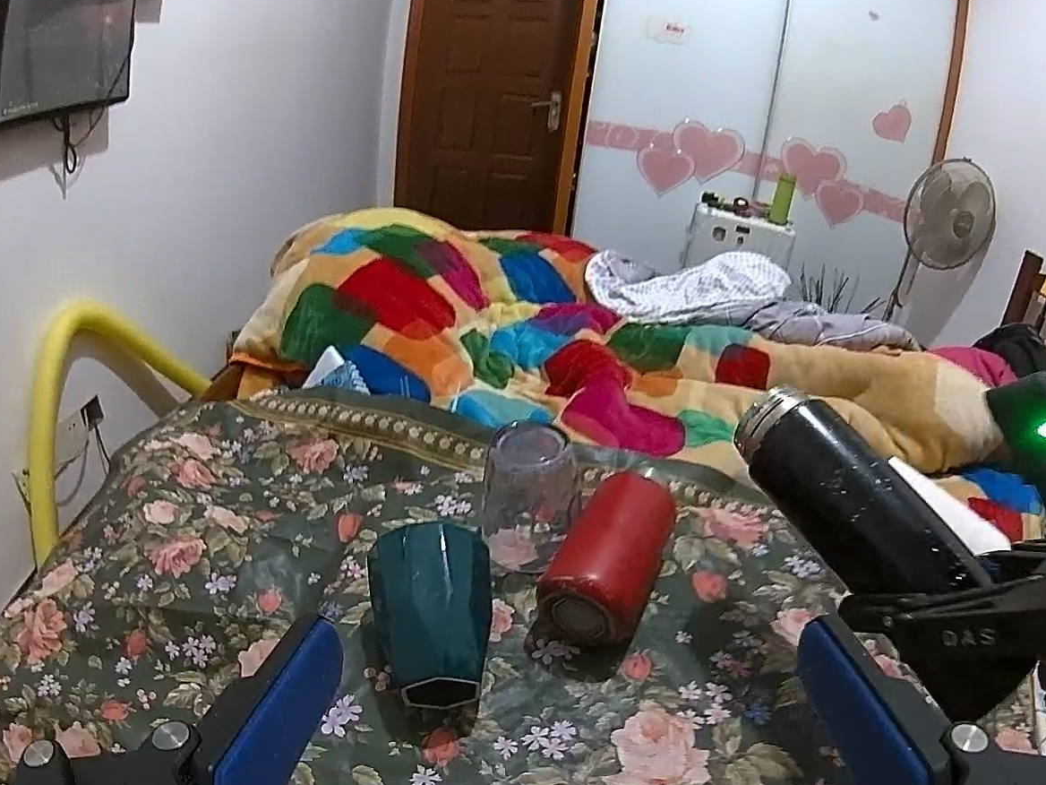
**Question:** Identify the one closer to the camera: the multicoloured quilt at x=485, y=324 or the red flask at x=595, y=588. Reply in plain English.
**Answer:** The red flask.

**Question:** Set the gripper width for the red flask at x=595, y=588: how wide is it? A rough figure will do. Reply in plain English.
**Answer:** 0.06 m wide.

